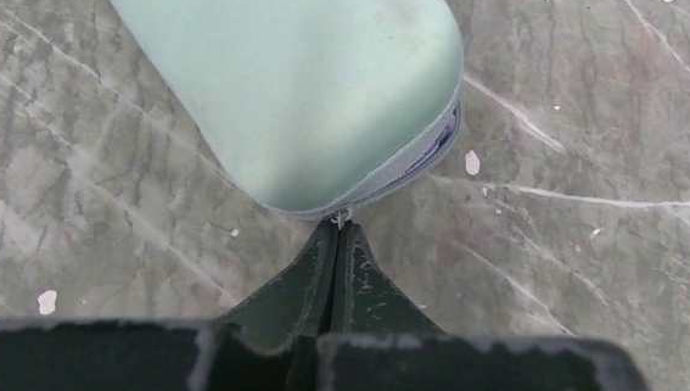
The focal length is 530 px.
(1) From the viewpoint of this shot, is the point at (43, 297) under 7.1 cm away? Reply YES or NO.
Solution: NO
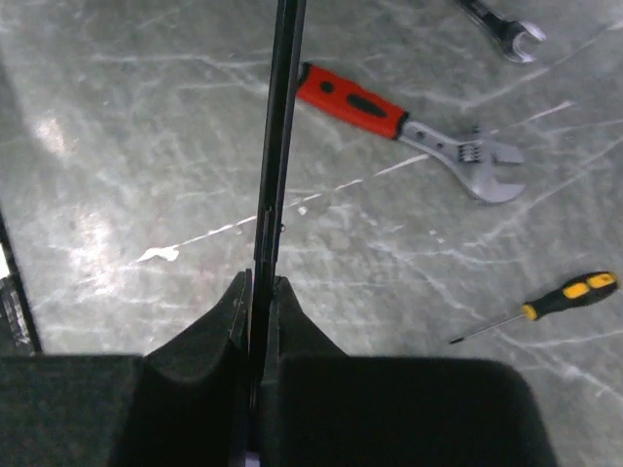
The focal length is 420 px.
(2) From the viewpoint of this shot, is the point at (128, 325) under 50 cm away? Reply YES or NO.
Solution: YES
